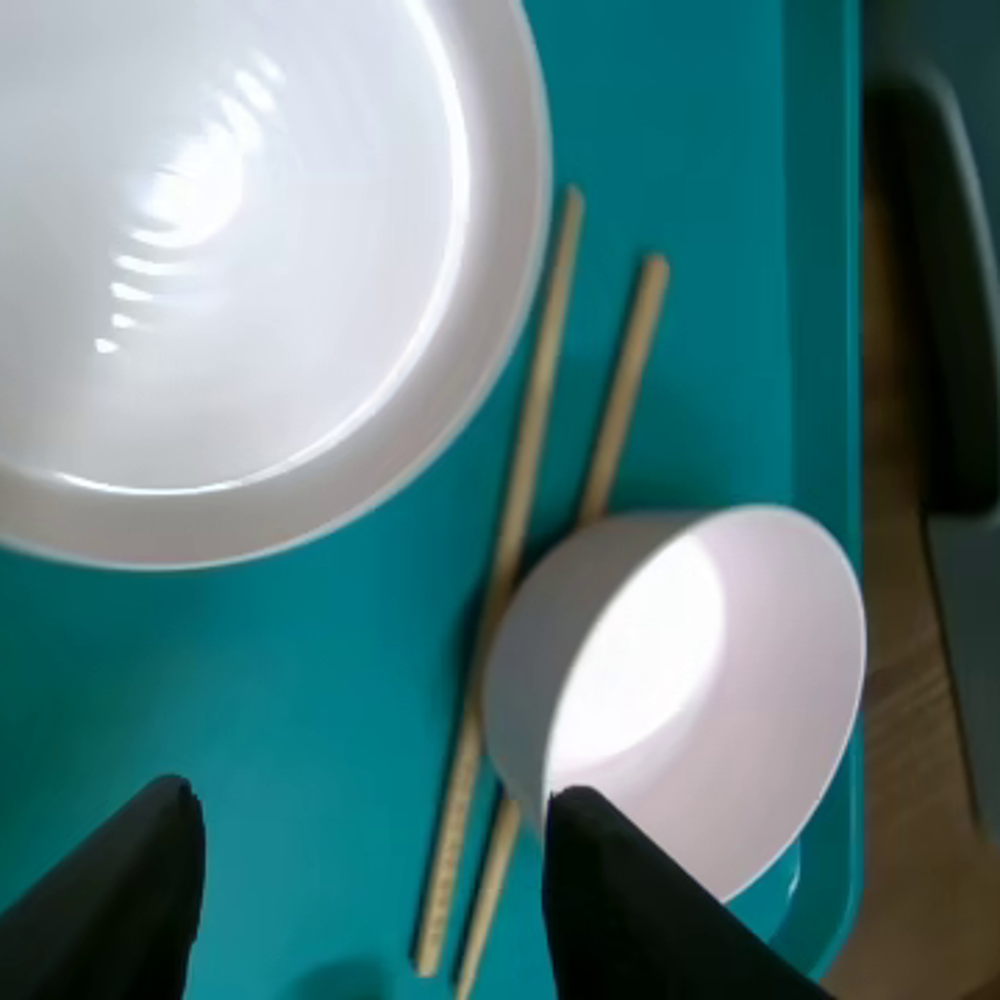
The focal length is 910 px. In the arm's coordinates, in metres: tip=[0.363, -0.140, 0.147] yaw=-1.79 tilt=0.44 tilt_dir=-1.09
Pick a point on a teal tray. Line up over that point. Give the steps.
Teal tray: pixel (37, 681)
Spot straight below the gripper: (185, 542)
Error right in the picture ≈ -0.037 m
Error up in the picture ≈ -0.037 m
Picture right, in the arm's axes = (cos(yaw), sin(yaw)) = (cos(-1.79), sin(-1.79)) = (-0.217, -0.976)
Picture up, in the arm's axes = (-sin(yaw), cos(yaw)) = (0.976, -0.217)
Move = error right × picture right + error up × picture up = -0.037 × (-0.217, -0.976) + (-0.037) × (0.976, -0.217) = (-0.028, 0.044) m
New position = tip + move = (0.363, -0.140) + (-0.028, 0.044) = (0.335, -0.096) m
Distance to move = √((-0.028)² + 0.044²) = 0.052 m
Already lined up (within 0.02 m)? 0.052 ≥ 0.02, so no
